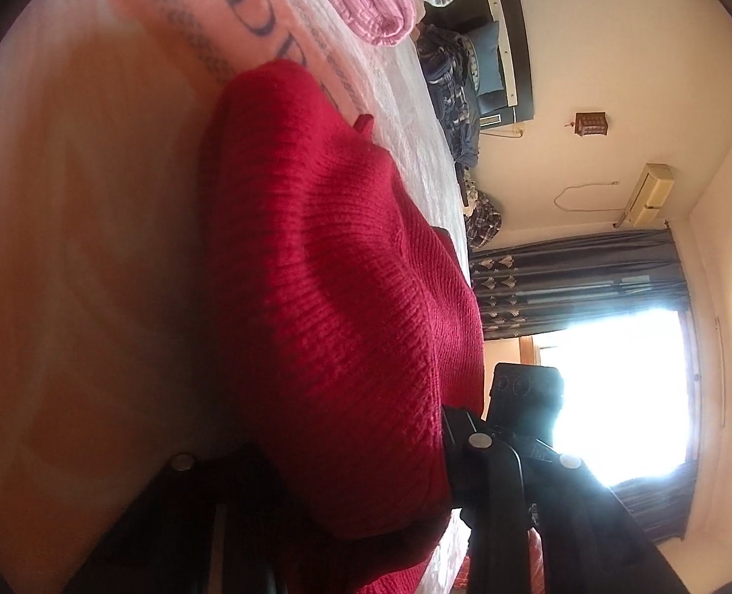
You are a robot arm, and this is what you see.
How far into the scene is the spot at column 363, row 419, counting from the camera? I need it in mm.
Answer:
Roughly 69 mm.
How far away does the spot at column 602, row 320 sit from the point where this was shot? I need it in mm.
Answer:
Roughly 2174 mm.
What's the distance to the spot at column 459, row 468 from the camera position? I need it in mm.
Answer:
Roughly 74 mm.
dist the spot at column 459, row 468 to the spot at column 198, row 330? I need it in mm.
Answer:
Roughly 83 mm.
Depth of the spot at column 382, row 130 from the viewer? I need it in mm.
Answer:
Roughly 251 mm.
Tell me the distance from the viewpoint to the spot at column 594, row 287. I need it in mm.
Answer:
Roughly 2271 mm.
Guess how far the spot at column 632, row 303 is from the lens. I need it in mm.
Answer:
Roughly 2069 mm.
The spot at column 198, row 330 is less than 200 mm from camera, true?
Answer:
Yes.
